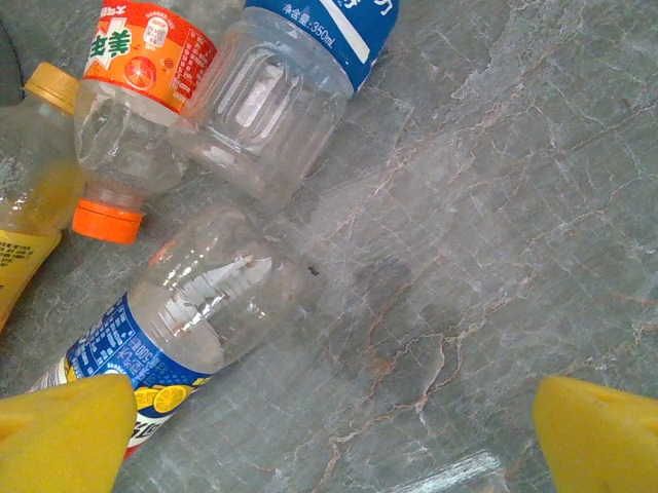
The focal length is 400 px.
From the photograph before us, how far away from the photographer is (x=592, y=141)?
8.19 inches

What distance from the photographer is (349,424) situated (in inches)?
8.23

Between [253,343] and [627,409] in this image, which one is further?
[253,343]

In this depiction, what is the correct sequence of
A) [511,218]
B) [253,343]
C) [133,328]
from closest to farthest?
[133,328] → [253,343] → [511,218]

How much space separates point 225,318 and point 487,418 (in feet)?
0.457

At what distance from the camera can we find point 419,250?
0.213 meters

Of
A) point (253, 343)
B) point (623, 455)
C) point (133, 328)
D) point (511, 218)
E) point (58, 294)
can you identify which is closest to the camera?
point (623, 455)

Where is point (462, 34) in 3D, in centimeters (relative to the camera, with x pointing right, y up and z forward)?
(7.2, 11.6, 22.2)

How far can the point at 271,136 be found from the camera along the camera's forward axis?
7.00 inches

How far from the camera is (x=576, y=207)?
0.206 m

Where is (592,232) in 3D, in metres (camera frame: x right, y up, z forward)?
(0.133, 0.005, 0.204)

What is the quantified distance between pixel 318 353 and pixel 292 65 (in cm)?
14.3

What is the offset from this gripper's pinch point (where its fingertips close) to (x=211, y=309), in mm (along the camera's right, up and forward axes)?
(-51, 7, 74)

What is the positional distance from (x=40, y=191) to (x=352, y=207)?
6.28 inches

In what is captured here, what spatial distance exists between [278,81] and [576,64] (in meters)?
0.161

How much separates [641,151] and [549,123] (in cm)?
4.7

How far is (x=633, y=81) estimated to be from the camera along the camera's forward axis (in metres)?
0.208

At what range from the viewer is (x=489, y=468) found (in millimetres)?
199

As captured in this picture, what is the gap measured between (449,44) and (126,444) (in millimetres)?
233

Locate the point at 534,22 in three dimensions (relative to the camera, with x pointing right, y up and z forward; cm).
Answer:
(11.0, 12.1, 21.8)

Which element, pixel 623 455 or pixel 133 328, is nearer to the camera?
pixel 623 455

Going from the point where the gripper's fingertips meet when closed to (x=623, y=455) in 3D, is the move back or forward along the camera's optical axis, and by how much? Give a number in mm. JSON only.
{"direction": "back", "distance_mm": 27}

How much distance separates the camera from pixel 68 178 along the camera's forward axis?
0.210 meters

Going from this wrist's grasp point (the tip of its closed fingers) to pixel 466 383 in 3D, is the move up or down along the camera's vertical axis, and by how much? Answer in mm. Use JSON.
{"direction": "down", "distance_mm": 37}

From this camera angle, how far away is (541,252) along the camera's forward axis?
0.206m

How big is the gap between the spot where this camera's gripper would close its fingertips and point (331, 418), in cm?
13.0
